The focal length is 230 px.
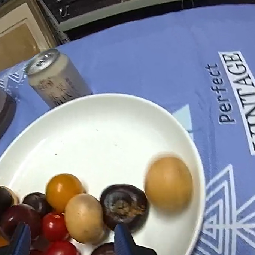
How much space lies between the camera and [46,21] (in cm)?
114.0

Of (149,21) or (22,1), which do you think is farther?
(22,1)

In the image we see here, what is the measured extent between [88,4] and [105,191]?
3.934 ft

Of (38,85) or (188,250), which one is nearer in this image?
(188,250)

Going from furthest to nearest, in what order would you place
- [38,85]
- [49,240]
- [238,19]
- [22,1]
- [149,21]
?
[22,1]
[149,21]
[238,19]
[38,85]
[49,240]

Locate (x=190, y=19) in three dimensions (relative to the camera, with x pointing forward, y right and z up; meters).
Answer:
(0.392, 0.127, 0.205)

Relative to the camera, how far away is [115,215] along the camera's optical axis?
0.187m

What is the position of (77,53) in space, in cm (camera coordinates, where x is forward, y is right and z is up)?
(43.5, -9.2, 14.8)

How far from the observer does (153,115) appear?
0.800ft

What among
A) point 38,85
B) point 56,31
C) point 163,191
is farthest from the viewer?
point 56,31

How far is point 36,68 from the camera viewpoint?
0.279 metres

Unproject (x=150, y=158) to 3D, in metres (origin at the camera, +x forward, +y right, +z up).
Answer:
(0.236, 0.024, -0.031)

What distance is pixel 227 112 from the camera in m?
0.251

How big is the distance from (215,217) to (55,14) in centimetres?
131.1

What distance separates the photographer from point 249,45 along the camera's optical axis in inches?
12.08

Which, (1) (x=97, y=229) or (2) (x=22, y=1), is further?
(2) (x=22, y=1)

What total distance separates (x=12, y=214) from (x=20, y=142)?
0.445 ft

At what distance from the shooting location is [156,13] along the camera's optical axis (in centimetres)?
113.0

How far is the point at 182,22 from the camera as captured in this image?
1.286 feet

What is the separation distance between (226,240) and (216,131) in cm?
11.4

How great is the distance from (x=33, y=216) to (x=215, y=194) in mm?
171

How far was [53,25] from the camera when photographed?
1.189m

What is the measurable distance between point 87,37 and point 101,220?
1.312 ft
